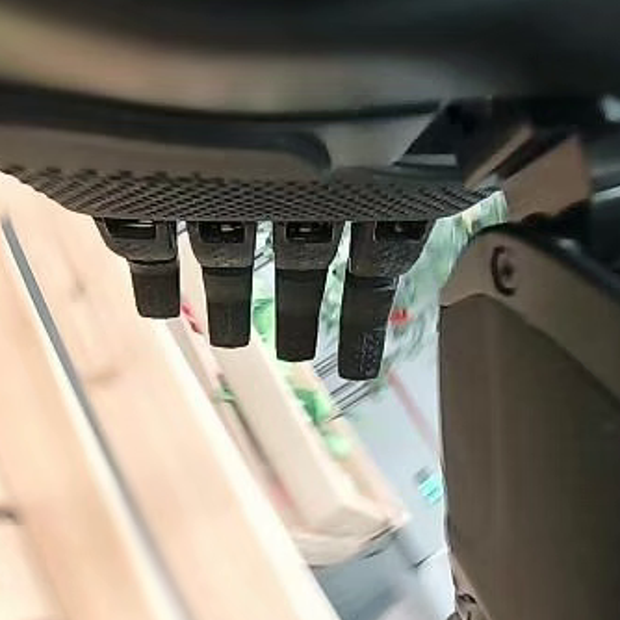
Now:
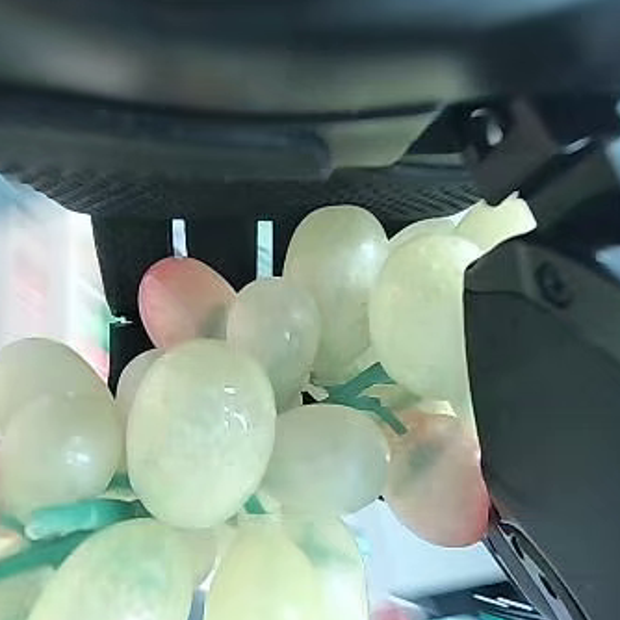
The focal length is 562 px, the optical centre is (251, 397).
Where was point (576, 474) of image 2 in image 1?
on the gripper
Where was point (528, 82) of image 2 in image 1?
on the gripper
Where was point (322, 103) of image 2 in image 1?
on the gripper
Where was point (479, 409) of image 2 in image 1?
on the gripper
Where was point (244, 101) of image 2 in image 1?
on the gripper
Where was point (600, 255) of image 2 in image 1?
on the gripper
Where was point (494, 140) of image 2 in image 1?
on the gripper
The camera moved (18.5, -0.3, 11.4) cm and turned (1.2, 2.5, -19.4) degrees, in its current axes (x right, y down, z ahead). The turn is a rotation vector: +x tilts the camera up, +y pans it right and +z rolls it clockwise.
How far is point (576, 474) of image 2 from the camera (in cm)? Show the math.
Match in image 1: it moves with the camera, so can't triangulate
Estimated depth ≈ 6.2 cm
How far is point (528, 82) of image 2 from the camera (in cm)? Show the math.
Match in image 1: it moves with the camera, so can't triangulate
Estimated depth ≈ 4.7 cm
